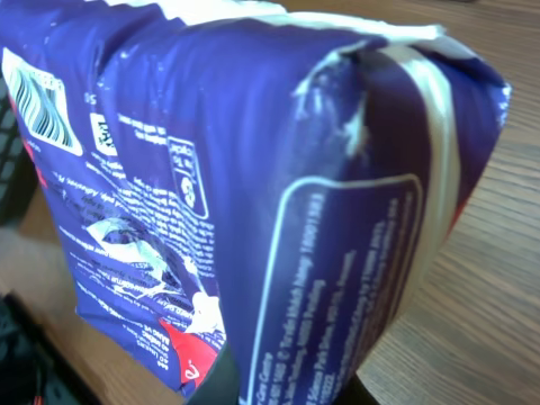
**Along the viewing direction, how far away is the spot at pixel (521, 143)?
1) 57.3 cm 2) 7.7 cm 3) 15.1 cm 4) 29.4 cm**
4) 29.4 cm

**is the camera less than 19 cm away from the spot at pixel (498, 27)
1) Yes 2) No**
2) No

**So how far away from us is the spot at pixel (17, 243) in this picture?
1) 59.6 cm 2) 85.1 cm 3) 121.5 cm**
1) 59.6 cm

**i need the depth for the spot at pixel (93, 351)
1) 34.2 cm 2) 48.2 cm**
2) 48.2 cm

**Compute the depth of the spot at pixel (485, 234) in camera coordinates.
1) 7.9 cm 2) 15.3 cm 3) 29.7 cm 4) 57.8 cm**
3) 29.7 cm

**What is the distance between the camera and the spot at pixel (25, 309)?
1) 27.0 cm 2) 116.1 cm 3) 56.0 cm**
3) 56.0 cm

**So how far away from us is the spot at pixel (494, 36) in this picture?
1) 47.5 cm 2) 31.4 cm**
2) 31.4 cm

